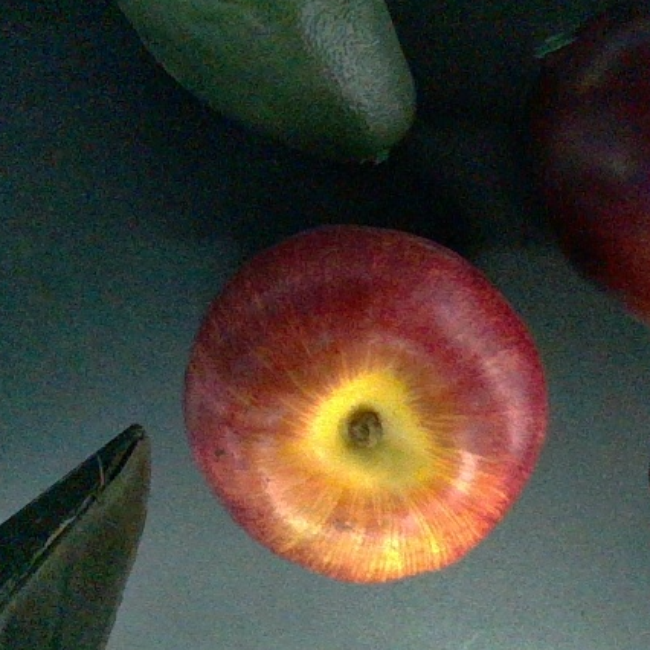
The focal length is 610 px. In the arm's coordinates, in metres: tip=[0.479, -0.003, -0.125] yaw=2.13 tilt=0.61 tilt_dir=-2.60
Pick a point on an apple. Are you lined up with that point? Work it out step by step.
Apple: at (365, 399)
Where the gripper would land if lowered vertically: (388, 439)
Offset right in the image ≈ -0.006 m
Offset up in the image ≈ 0.008 m
Image right, in the arm's axes = (cos(yaw), sin(yaw)) = (cos(2.13), sin(2.13)) = (-0.531, 0.848)
Image up, in the arm's axes = (-sin(yaw), cos(yaw)) = (-0.848, -0.531)
Move = offset right × image right + offset up × image up = -0.006 × (-0.531, 0.848) + 0.008 × (-0.848, -0.531) = (-0.004, -0.009) m
Target = tip + move = (0.479, -0.003) + (-0.004, -0.009) = (0.475, -0.012) m
Distance to move = √((-0.004)² + (-0.009)²) = 0.010 m
Lined up (within 0.02 m)? 0.010 < 0.02, so yes
